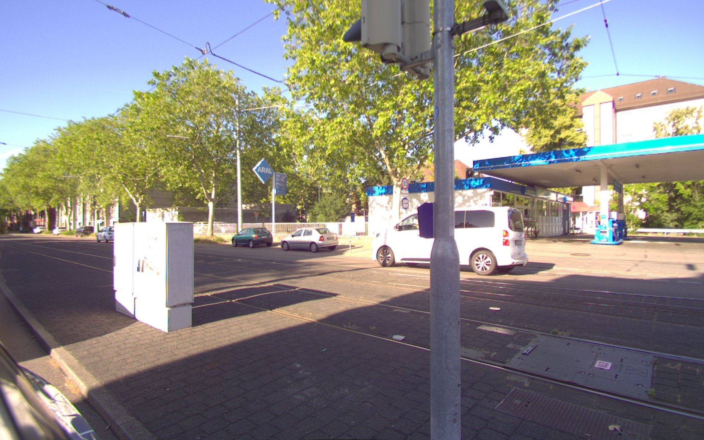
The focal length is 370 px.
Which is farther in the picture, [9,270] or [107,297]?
[9,270]

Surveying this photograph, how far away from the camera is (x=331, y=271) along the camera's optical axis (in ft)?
34.7

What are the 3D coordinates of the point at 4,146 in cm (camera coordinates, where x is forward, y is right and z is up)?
(1932, -1805, 372)

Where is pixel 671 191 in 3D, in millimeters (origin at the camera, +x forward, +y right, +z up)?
(42679, 37856, 3088)

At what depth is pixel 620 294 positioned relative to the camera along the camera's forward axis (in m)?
6.85

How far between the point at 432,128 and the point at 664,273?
13.3 m

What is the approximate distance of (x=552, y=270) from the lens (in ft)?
39.5

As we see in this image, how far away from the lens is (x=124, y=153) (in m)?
40.3

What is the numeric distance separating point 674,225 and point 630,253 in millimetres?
36396

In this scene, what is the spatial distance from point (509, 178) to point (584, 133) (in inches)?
1261

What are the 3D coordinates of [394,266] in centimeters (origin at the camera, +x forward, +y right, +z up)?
(1265, 165, -161)

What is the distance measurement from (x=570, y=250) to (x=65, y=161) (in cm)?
5853

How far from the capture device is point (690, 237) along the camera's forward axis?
35.5m

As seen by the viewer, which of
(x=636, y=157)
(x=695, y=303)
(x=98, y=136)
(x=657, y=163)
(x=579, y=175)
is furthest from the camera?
(x=98, y=136)

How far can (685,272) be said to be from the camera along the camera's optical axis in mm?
11030

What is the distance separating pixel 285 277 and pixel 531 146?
60.5 meters

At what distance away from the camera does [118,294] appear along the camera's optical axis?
7.48m

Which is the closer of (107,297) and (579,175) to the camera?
(107,297)

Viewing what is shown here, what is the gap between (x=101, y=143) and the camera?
1461 inches

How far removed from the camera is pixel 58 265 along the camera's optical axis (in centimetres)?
1338

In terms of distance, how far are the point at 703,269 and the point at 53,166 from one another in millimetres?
75799

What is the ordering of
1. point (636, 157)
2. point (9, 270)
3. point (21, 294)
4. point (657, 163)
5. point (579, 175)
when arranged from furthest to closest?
point (579, 175) → point (657, 163) → point (636, 157) → point (9, 270) → point (21, 294)

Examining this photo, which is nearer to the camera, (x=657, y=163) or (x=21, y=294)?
(x=21, y=294)
